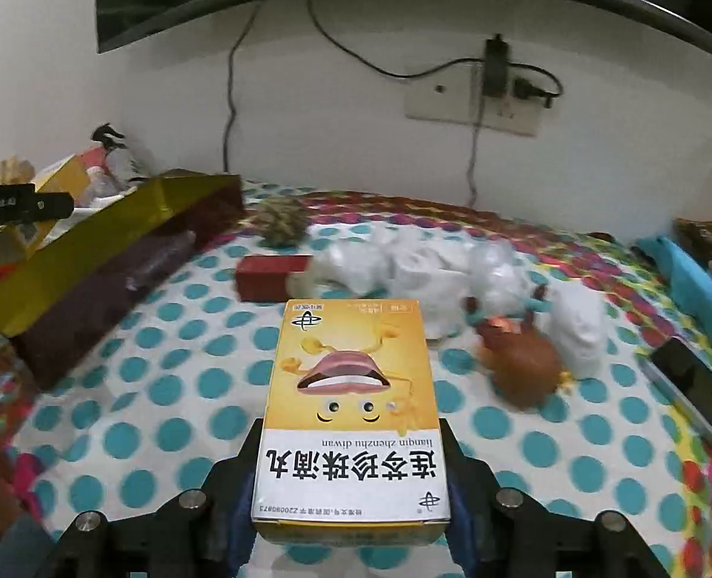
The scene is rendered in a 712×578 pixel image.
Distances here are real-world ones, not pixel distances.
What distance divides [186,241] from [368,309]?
29.2 centimetres

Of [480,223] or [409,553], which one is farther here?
[480,223]

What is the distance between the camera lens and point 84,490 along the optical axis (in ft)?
0.460

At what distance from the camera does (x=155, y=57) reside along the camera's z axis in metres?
0.506

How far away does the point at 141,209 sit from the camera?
0.446 meters

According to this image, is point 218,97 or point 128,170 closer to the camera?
point 218,97

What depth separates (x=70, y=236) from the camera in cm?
33.6

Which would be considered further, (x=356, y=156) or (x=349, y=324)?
(x=356, y=156)

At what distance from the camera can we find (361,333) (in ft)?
0.397

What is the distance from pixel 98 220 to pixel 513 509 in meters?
0.493

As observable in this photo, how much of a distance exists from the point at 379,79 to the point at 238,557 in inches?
19.96

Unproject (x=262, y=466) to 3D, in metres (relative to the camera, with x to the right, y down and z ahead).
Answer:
(-0.025, 0.046, 0.087)

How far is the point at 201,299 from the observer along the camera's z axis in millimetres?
297

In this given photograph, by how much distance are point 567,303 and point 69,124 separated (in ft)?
3.447

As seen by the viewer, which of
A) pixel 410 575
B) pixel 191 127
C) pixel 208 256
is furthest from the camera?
pixel 191 127

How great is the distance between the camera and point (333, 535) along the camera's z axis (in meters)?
0.079

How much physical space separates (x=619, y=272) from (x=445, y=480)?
39.1 centimetres

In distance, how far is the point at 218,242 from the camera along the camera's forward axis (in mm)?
393

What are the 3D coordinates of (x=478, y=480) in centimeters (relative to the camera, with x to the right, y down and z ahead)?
(3.1, 4.7, 8.0)

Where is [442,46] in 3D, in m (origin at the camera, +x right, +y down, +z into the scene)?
(0.107, -0.309, 0.382)

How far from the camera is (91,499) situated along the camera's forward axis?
0.137 meters

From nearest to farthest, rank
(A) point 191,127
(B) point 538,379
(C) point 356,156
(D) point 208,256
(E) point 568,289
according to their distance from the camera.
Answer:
(B) point 538,379 < (E) point 568,289 < (D) point 208,256 < (C) point 356,156 < (A) point 191,127

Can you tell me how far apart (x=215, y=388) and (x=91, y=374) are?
0.110m
